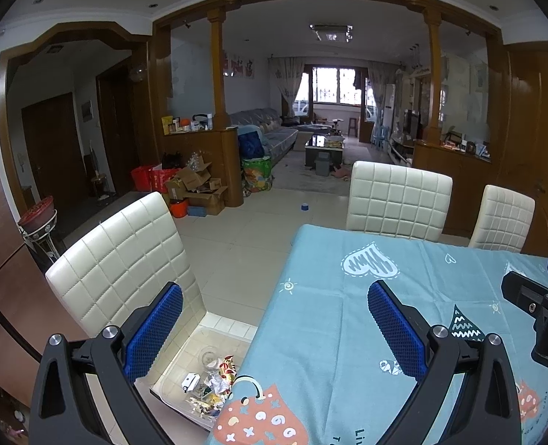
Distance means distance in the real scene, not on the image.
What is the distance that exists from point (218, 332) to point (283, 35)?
4.723 metres

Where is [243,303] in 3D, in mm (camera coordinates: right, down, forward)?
(-198, 523, 1398)

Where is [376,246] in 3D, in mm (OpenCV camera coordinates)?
(309, 74, 634)

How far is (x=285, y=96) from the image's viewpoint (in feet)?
17.311

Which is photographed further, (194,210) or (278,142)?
(278,142)

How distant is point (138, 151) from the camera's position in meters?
2.390

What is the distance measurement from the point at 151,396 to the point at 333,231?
100.5cm

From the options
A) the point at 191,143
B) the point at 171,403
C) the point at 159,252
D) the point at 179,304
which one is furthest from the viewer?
the point at 191,143

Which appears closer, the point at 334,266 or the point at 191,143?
the point at 334,266

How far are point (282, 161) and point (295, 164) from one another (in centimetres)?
27.3

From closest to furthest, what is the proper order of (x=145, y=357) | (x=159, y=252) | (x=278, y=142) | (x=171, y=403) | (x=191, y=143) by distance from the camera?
(x=145, y=357) → (x=171, y=403) → (x=159, y=252) → (x=191, y=143) → (x=278, y=142)

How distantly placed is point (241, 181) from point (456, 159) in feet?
7.903

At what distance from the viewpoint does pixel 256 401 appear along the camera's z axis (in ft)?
0.960

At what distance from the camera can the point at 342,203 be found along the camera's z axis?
8.287 feet

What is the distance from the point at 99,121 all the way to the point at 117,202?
1.301 meters

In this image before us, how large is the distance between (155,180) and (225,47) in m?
2.830

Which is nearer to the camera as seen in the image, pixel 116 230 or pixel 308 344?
pixel 308 344

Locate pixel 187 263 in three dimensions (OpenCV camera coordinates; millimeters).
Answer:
(-268, 125, 658)

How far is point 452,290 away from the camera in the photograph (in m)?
0.452

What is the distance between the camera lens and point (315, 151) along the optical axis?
10.769 feet

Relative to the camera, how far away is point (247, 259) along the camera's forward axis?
1763mm

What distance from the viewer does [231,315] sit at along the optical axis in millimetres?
1312

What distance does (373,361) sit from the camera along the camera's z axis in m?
0.342
